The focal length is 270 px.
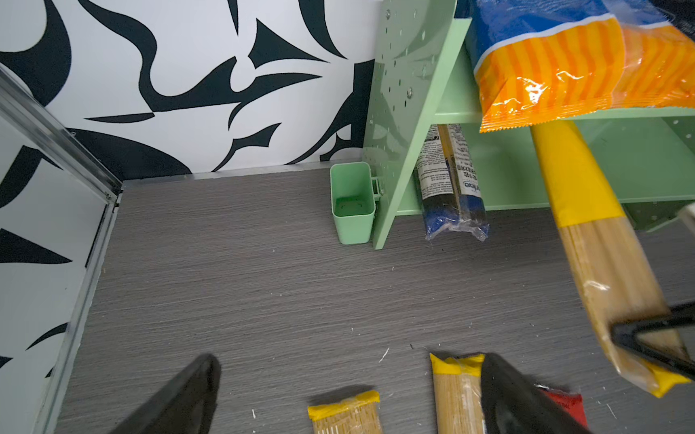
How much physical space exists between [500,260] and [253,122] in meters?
0.489

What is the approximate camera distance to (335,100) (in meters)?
0.478

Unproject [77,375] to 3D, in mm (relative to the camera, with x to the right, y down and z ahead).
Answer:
(-367, 201, 367)

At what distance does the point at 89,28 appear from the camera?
1.098 ft

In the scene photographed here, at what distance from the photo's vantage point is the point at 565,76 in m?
0.190

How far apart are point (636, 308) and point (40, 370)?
0.720 m

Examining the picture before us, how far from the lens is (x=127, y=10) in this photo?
0.325m

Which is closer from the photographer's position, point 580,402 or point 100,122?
point 580,402

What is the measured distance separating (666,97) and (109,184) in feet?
2.545

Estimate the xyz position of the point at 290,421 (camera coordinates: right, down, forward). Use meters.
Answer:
(-0.074, 0.248, 0.351)

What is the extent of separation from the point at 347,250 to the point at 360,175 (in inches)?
4.82

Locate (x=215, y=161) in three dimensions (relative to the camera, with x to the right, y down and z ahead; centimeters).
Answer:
(-26.4, -10.4, 54.3)

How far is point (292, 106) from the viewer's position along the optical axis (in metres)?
0.475

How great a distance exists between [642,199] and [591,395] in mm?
267

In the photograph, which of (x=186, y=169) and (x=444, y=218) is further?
(x=186, y=169)

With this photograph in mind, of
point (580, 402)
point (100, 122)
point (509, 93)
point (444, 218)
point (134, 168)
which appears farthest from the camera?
point (134, 168)

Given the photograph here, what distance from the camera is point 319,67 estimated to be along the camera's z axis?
1.401ft

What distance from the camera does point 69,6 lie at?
314 mm

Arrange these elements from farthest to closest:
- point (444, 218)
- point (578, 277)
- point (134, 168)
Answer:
point (134, 168) > point (444, 218) > point (578, 277)

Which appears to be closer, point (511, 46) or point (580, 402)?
point (511, 46)

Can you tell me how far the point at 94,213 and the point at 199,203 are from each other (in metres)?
0.210

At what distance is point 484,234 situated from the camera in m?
0.333

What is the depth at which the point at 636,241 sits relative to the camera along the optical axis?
236mm
